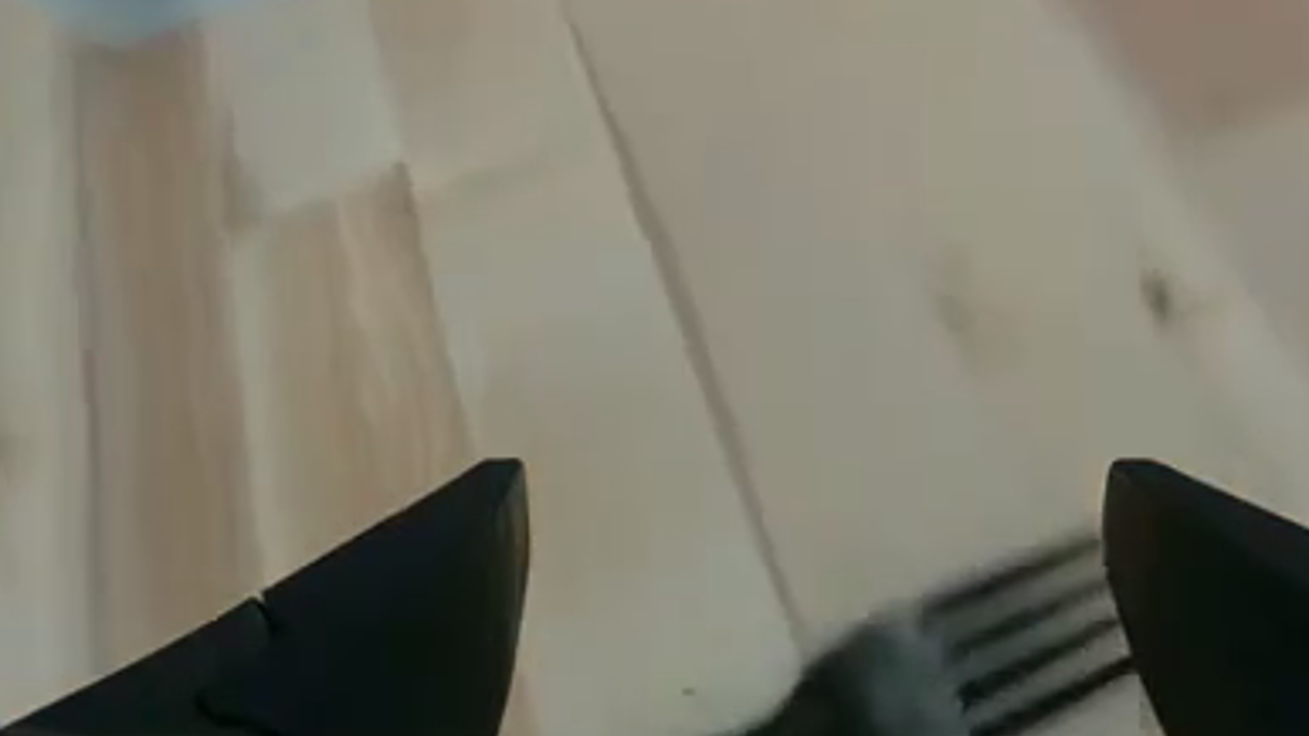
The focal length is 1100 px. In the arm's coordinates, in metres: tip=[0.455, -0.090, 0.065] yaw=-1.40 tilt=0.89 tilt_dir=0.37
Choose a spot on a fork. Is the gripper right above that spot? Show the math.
Fork: at (893, 696)
Spot straight below the gripper: (892, 658)
Error right in the picture: about -0.001 m
Error up in the picture: about -0.006 m
Picture right, in the arm's axes = (cos(yaw), sin(yaw)) = (cos(-1.40), sin(-1.40)) = (0.170, -0.985)
Picture up, in the arm's axes = (-sin(yaw), cos(yaw)) = (0.985, 0.170)
Move = error right * picture right + error up * picture up = -0.001 * (0.170, -0.985) + (-0.006) * (0.985, 0.170) = (-0.006, 0.000) m
Goal = tip + move = (0.455, -0.090) + (-0.006, 0.000) = (0.449, -0.090) m
Distance to move = sqrt((-0.006)^2 + 0.000^2) = 0.006 m
Lined up (within 0.02 m)? 0.006 < 0.02, so yes
